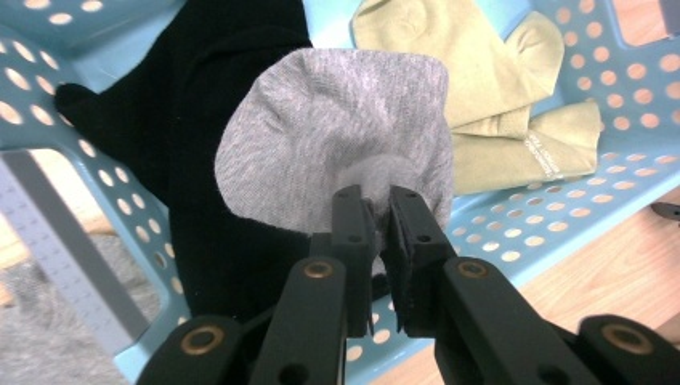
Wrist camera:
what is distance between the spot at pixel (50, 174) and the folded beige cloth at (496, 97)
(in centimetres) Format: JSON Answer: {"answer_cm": 25.9}
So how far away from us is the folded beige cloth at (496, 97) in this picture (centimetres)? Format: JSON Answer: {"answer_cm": 21.5}
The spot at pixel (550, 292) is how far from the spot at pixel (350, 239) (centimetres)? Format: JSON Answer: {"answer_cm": 25.6}
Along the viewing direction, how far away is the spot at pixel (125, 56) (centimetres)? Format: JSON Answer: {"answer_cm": 18.3}
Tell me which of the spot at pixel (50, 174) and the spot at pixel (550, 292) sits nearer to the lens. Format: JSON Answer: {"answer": "spot at pixel (50, 174)"}
